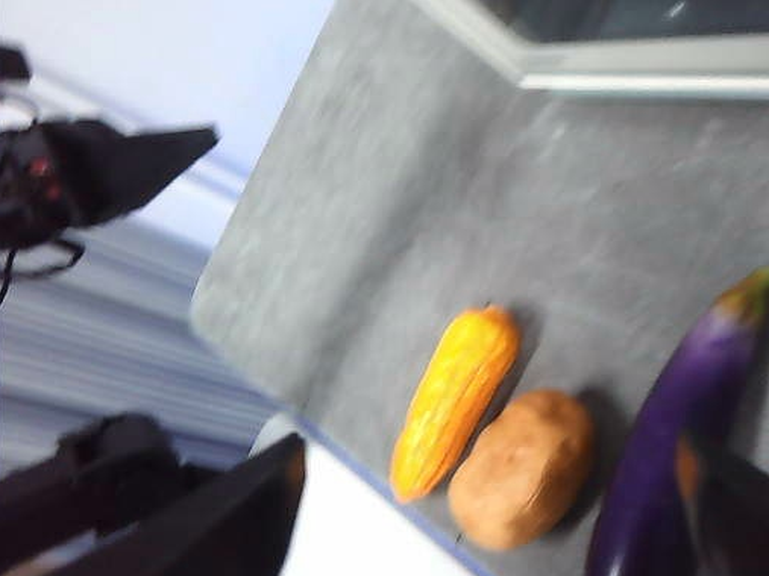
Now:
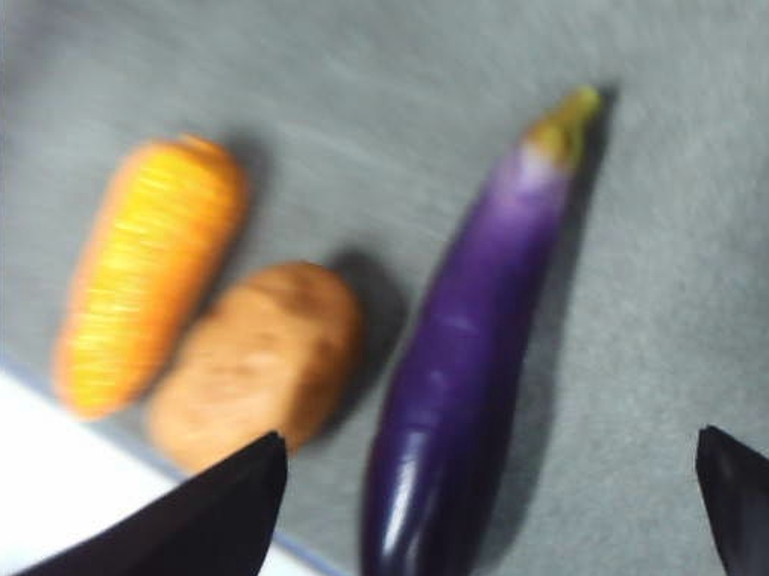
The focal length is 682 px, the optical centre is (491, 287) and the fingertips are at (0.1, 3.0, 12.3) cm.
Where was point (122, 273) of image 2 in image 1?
[437, 397]
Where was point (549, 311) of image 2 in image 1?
[742, 437]
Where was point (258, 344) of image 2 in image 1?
[523, 441]
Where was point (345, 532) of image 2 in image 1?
out of view
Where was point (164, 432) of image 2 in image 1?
[460, 502]
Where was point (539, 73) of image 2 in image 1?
[731, 259]
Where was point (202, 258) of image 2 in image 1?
[489, 388]
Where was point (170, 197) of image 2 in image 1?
[472, 347]
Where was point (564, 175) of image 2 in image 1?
[747, 329]
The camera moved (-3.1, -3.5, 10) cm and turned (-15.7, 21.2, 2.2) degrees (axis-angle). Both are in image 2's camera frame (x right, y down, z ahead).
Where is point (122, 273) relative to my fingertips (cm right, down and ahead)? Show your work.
Same point in image 1: (437, 397)
Lens distortion: small
Without the rotation = (437, 397) rotated by (15.7, -21.2, -2.2) degrees = (163, 216)
Disparity in y = 216 − 273 = -57 px
Pixels from centre = 216 − 287 = -71 px
Depth = (focal length × move down − pixels from centre × move ahead) ÷ disparity = (682 × (-3.5) − (-71) × 10) ÷ (-57) = (-2387 − (-710)) ÷ (-57) = -1677 ÷ (-57) = 29.4 cm
Right of the camera ≈ -15.7 cm
Down from the camera ≈ -0.6 cm
Offset = (right, down, depth) − fingertips = (-15.7, -0.6, 29.4) − (0.1, 3.0, 12.3) = (-15.8, -3.6, 17.1) cm
Between the fingers? no
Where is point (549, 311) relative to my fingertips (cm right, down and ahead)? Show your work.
Same point in image 1: (742, 437)
Lens distortion: small
Without the rotation = (742, 437) rotated by (15.7, -21.2, -2.2) degrees = (477, 238)
Disparity in y = 238 − 311 = -73 px
Pixels from centre = 238 − 287 = -49 px
Depth = (focal length × move down − pixels from centre × move ahead) ÷ disparity = (682 × (-3.5) − (-49) × 10) ÷ (-73) = (-2387 − (-490)) ÷ (-73) = -1897 ÷ (-73) = 26.0 cm
Right of the camera = (x − centre x) × depth ÷ focal length = (549 − 491) × 26.0 ÷ 682 = 2.2 cm
Down from the camera = (y − centre y) × depth ÷ focal length = (311 − 287) × 26.0 ÷ 682 = 0.9 cm
Offset = (right, down, depth) − fingertips = (2.2, 0.9, 26.0) − (0.1, 3.0, 12.3) = (2.1, -2.1, 13.7) cm
Between the fingers? no
